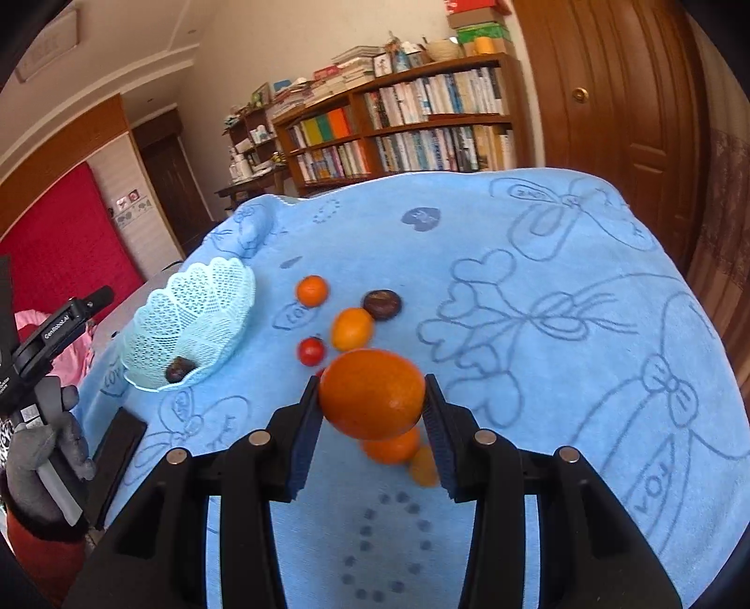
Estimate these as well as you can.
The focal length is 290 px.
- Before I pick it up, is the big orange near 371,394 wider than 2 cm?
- yes
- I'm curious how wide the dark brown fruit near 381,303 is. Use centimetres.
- I'd put it at 4 cm.
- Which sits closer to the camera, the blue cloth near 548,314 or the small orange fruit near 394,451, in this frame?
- The small orange fruit is closer.
